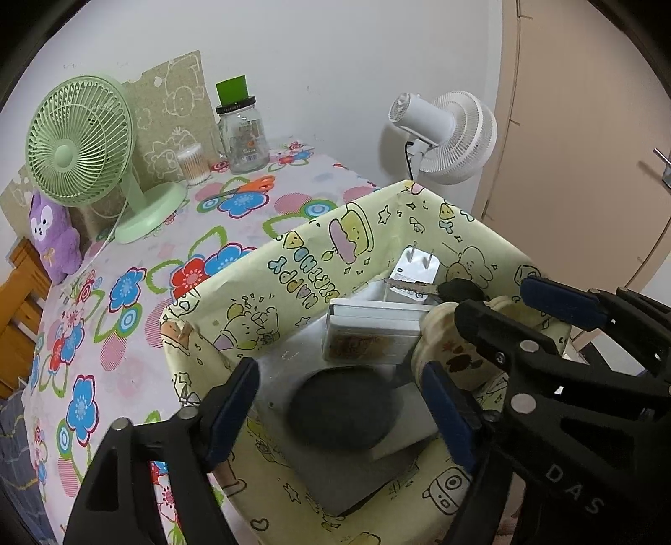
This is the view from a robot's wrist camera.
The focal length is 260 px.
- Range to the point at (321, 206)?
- around 327 mm
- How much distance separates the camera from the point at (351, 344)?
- around 146 mm
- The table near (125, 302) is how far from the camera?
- around 255 mm
